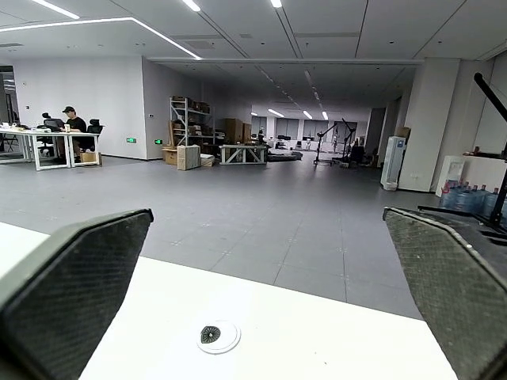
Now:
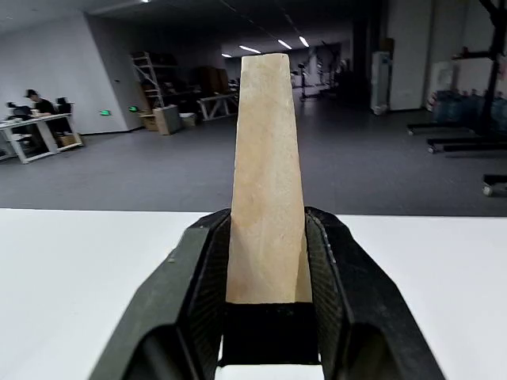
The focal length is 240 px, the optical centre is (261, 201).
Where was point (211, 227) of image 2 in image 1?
on the gripper
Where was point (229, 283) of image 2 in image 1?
out of view
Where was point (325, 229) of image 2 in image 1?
on the gripper
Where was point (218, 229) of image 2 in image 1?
on the gripper
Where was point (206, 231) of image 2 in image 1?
on the gripper
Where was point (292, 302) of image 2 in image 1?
out of view
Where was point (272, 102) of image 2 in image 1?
out of view
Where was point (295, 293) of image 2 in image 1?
out of view
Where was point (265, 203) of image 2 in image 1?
out of view
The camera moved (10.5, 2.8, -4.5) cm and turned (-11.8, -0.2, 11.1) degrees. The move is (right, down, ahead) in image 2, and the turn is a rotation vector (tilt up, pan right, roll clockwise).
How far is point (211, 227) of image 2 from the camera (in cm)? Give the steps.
Same point in image 1: it moves with the camera, so can't triangulate
Estimated depth ≈ 8.0 cm
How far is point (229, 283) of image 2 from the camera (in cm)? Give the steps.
Same point in image 1: out of view, so can't triangulate
Estimated depth ≈ 8.5 cm
